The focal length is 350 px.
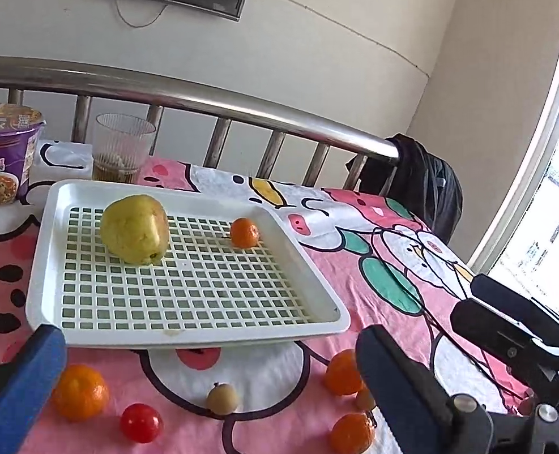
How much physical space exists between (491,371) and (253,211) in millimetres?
462

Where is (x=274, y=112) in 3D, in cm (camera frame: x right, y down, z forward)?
(-0.4, -24.2, 71.8)

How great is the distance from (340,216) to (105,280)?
0.498 m

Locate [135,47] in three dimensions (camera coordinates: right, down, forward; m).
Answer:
(-0.626, -0.835, 1.349)

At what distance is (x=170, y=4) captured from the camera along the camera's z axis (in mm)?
1300

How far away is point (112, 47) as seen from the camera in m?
1.305

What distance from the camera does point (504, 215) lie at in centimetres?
173.2

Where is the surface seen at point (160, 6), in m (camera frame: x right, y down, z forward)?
(-0.491, -1.012, 1.286)

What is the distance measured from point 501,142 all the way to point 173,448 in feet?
6.974

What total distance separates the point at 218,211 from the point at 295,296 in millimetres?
169

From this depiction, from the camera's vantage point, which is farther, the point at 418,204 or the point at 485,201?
the point at 485,201

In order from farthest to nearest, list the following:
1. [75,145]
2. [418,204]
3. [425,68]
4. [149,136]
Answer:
[425,68] > [418,204] > [75,145] > [149,136]

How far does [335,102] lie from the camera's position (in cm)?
193.2

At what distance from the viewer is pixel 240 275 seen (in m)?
0.399

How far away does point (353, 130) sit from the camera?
2.763 feet

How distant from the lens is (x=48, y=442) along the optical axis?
0.525 ft

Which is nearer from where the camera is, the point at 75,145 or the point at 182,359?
the point at 182,359

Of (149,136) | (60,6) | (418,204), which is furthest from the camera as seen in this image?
(60,6)

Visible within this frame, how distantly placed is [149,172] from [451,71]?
85.66 inches

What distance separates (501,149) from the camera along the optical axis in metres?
1.692

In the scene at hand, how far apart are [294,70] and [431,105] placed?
102.9cm

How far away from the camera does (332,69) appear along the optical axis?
1.811m

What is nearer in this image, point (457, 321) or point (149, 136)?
point (457, 321)
